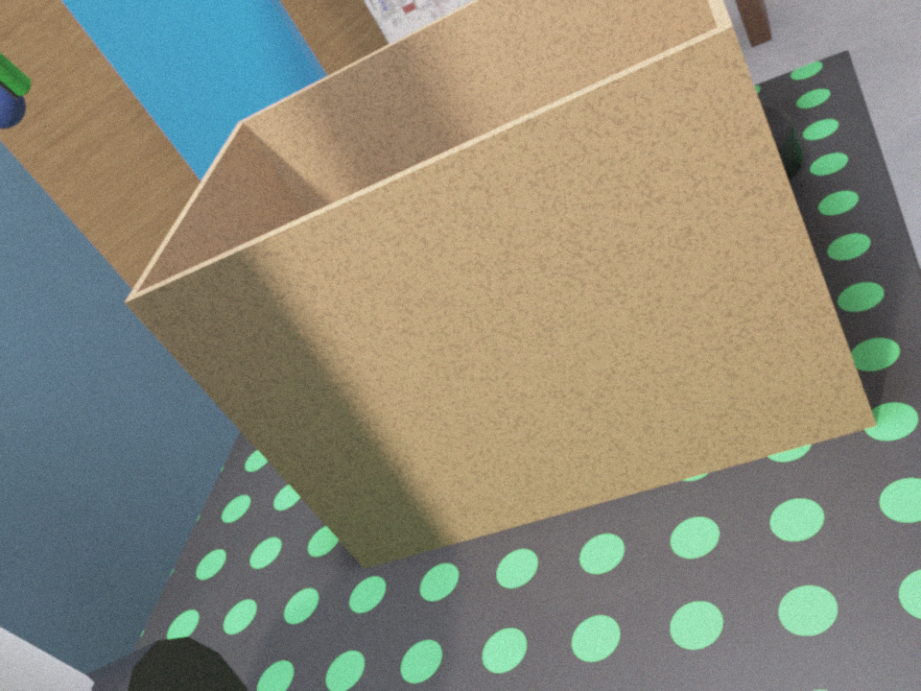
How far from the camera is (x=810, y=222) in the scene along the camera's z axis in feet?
1.952

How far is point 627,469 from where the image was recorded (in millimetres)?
486

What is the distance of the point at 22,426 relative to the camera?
35.02 inches

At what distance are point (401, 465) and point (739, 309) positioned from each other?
19.7 centimetres

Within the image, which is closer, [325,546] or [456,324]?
[456,324]

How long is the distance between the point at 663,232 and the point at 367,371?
161 millimetres

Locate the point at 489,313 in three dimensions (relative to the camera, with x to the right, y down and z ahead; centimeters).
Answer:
(1.4, -1.5, 43.0)

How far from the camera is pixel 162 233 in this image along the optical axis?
396.3 cm

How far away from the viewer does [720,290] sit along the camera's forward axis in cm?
41.0

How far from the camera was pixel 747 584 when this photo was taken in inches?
16.60

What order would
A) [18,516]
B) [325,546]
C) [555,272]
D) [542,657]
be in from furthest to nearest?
[18,516] → [325,546] → [542,657] → [555,272]

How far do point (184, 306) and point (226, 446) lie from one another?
0.720m

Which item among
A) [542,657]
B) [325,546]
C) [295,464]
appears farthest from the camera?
[325,546]

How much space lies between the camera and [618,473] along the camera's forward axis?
48.8cm

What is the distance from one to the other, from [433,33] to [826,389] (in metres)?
0.301

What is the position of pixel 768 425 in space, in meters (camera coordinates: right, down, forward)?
(0.153, 0.040, 0.458)

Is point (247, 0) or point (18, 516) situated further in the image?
point (247, 0)

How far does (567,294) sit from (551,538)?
0.504 ft

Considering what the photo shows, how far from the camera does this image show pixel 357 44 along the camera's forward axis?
4.252 m

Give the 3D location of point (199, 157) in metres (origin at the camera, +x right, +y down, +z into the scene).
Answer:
(-0.583, -0.418, 2.050)

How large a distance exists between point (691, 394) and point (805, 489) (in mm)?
71

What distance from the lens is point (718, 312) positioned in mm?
418

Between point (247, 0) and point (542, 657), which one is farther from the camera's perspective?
point (247, 0)
